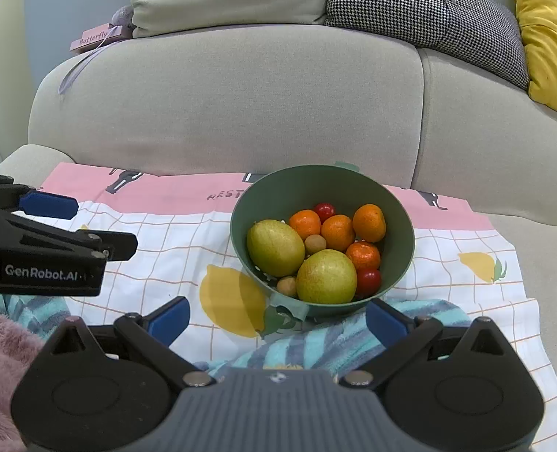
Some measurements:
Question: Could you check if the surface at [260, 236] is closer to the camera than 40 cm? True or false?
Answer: true

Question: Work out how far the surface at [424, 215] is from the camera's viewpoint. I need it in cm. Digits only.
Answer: 38.0

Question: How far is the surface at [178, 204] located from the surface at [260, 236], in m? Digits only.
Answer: 0.184

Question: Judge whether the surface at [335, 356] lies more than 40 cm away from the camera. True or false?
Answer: false

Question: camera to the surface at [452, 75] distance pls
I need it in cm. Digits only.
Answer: 38.0

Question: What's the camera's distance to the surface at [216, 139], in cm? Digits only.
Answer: 45.8

